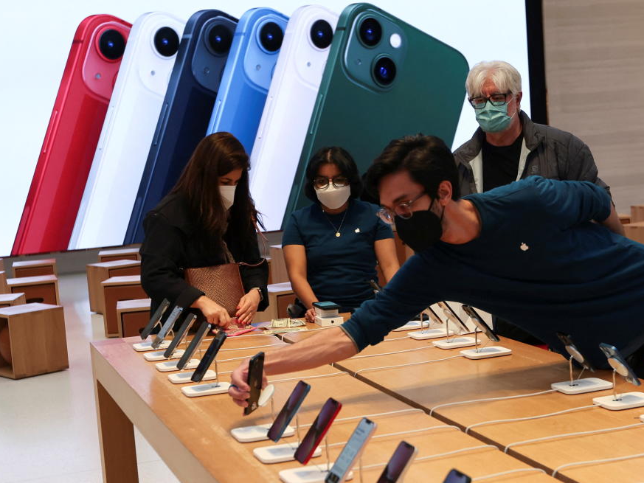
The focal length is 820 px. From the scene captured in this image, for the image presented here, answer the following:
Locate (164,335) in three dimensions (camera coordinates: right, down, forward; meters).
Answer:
(-0.49, 0.29, 2.53)

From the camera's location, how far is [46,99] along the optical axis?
8.46 meters

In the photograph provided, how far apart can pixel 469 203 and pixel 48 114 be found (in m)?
7.35

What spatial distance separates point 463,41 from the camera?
31.4 ft

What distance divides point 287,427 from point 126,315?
3.79 metres

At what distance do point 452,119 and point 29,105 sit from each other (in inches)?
181

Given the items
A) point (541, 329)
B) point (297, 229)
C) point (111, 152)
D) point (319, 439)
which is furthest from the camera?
point (111, 152)

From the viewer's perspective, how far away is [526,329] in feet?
6.83

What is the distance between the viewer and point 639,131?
1103cm

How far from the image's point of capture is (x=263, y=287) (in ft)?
10.9

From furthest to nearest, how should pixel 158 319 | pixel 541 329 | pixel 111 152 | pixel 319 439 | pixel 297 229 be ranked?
pixel 111 152
pixel 297 229
pixel 158 319
pixel 541 329
pixel 319 439

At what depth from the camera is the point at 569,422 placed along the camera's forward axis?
1.65 meters

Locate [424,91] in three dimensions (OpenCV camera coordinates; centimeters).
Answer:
(115, -169, 920)

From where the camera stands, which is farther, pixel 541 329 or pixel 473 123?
pixel 473 123

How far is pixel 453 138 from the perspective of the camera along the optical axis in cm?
933

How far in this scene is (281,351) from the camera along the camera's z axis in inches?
78.3

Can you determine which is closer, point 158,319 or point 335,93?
point 158,319

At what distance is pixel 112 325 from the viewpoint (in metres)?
6.14

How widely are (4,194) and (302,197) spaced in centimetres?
304

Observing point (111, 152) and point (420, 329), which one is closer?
point (420, 329)

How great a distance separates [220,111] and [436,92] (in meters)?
2.46

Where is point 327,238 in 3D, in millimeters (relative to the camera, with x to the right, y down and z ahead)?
(24, -13, 3717)

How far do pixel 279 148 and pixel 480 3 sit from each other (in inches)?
123
